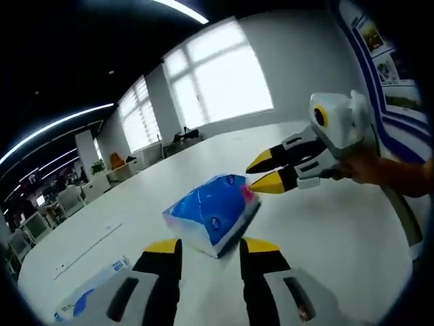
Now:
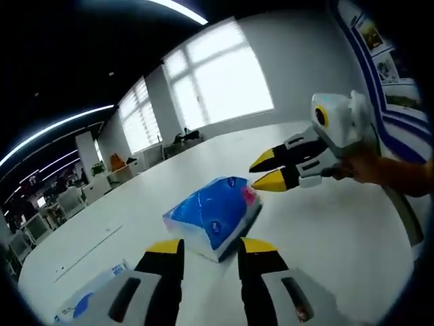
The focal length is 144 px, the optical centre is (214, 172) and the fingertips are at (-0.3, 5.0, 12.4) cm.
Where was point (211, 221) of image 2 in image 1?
[210, 217]
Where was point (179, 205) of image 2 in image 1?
[179, 202]
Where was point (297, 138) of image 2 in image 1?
[295, 138]
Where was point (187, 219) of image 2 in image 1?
[187, 215]
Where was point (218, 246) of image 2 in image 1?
[217, 242]
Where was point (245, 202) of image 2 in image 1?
[243, 199]
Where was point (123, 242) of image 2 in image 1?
[123, 239]
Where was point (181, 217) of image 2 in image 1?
[181, 214]
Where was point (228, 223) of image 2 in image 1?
[227, 219]
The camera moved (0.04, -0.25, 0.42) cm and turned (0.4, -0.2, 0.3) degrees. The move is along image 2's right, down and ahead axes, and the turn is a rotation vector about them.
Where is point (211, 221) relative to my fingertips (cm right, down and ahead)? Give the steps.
In image 1: (210, 217)
Lens distortion: small
Without the rotation = (210, 217) rotated by (-0.4, 0.2, -0.3) degrees = (211, 218)
Parallax in y = 218 - 221 = -3 px, too small to triangulate
Depth ≈ 16.1 cm
Right of the camera = (x - centre x) · depth / focal length = (211 - 214) · 16.1 / 144 = -0.3 cm
Down from the camera = (y - centre y) · depth / focal length = (221 - 172) · 16.1 / 144 = 5.5 cm
Offset = (right, down, depth) - fingertips = (-0.3, 5.5, 16.1) - (-0.3, 5.0, 12.4) = (0.0, 0.5, 3.7) cm
Would the fingertips close on that exact spot? no
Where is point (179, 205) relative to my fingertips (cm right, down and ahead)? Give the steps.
In image 1: (179, 202)
Lens distortion: small
Without the rotation = (179, 202) rotated by (-0.4, 0.2, -0.3) degrees = (180, 203)
Parallax in y = 203 - 205 = -2 px, too small to triangulate
Depth ≈ 19.5 cm
Right of the camera ≈ -4.9 cm
Down from the camera ≈ 4.6 cm
Offset = (right, down, depth) - fingertips = (-4.9, 4.6, 19.5) - (-0.3, 5.0, 12.4) = (-4.6, -0.4, 7.1) cm
Would the fingertips close on that exact spot? no
